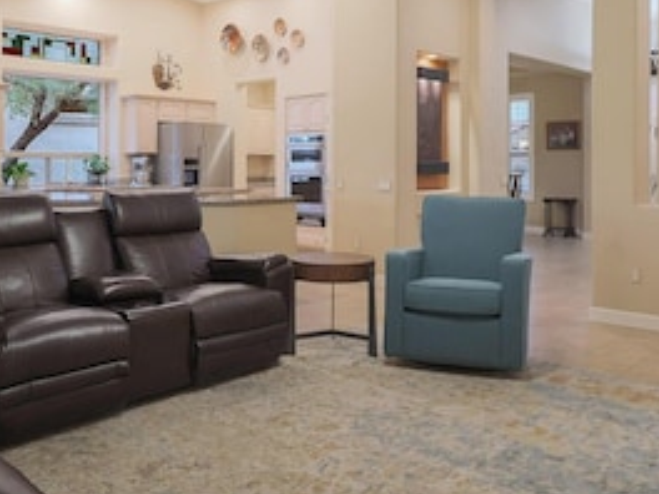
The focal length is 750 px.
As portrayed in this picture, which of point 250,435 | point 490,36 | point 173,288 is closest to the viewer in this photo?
point 250,435

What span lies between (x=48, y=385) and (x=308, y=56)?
6.80 meters

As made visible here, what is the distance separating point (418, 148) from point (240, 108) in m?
3.56

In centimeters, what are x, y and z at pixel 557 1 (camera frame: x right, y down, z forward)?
(293, -317, 942)

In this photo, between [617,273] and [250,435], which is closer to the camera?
[250,435]

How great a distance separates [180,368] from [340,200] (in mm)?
3940

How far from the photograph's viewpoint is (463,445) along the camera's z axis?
3177 mm

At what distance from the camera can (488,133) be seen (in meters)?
8.17

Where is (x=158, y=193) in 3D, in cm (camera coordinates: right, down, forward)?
(-101, -33, 441)

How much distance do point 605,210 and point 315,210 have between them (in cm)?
437

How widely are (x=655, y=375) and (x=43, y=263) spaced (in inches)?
129

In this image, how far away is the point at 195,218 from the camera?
4560 millimetres

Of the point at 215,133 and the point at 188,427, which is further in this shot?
the point at 215,133

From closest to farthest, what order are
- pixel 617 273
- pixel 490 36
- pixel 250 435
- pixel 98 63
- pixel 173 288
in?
pixel 250 435, pixel 173 288, pixel 617 273, pixel 490 36, pixel 98 63

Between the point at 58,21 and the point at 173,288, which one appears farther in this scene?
the point at 58,21

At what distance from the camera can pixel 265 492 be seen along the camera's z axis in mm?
2737

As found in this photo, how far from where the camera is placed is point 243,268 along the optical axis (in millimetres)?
4316

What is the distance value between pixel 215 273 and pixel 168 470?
5.43ft

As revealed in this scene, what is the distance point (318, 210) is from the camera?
30.2ft

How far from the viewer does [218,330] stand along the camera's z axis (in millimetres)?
3898

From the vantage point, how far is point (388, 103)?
6995 millimetres

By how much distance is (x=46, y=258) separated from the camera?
382 cm

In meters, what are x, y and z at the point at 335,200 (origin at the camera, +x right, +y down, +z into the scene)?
(0.06, -0.48, 7.52)
